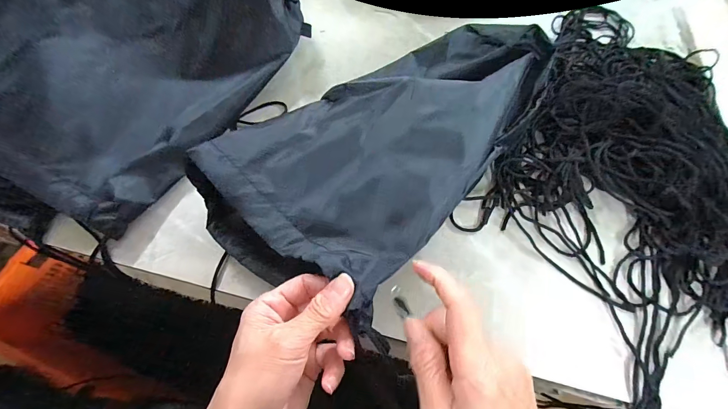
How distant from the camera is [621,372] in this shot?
1.039 ft

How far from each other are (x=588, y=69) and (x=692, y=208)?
229 millimetres

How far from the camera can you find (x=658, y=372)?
1.031 feet

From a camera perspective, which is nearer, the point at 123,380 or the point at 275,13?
the point at 275,13

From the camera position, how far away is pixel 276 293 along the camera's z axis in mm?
236

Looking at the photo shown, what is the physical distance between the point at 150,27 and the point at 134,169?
0.21 metres

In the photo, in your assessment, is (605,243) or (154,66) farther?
(154,66)

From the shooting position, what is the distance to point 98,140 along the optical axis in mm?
379

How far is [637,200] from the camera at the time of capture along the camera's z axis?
15.33 inches

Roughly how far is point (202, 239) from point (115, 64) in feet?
0.85

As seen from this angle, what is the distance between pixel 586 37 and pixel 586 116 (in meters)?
0.20

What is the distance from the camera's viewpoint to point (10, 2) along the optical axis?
399mm

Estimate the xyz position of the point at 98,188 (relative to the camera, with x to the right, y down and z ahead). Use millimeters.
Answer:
(-284, -17, 352)

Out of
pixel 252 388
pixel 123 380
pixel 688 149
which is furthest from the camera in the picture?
pixel 123 380

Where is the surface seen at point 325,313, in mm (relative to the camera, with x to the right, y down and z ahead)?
(-25, 71, 215)

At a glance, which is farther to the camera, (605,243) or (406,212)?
(605,243)

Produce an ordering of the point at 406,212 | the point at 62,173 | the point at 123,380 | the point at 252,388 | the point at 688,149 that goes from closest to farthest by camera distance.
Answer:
the point at 252,388 < the point at 406,212 < the point at 62,173 < the point at 688,149 < the point at 123,380

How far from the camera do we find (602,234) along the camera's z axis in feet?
1.27

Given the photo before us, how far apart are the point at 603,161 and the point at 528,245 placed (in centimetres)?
14.8

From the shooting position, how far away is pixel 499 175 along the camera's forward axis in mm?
411

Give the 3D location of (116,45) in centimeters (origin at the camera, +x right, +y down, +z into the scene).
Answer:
(-31.7, -20.3, 42.1)

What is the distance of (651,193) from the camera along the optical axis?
383mm
